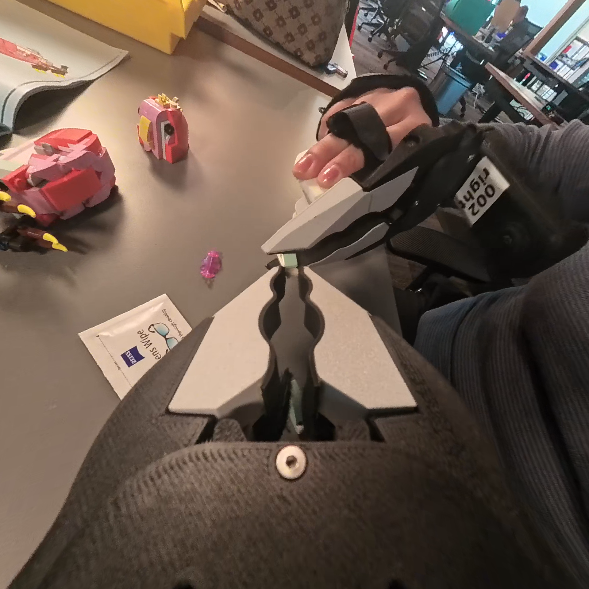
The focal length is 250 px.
Estimate the real-world distance between point (424, 196) and point (373, 313). Round it.

A straight line from point (424, 196) to point (373, 313) would be 11 centimetres long.

How far is point (431, 71) away from point (463, 102)? Round it.

Measured in 3D, the distance from point (431, 71) to point (463, 102) is 102 centimetres.

which is deeper point (424, 196) or point (6, 24)

Of point (424, 196) and point (6, 24), the one with the larger depth is point (6, 24).

What depth does the camera see point (463, 102) at? Round it.

The distance between the lens and point (463, 102) is 373 centimetres.

Depth to point (373, 313), please. Round it.

Seen from the camera, point (373, 313) lies at a depth of 23 centimetres.

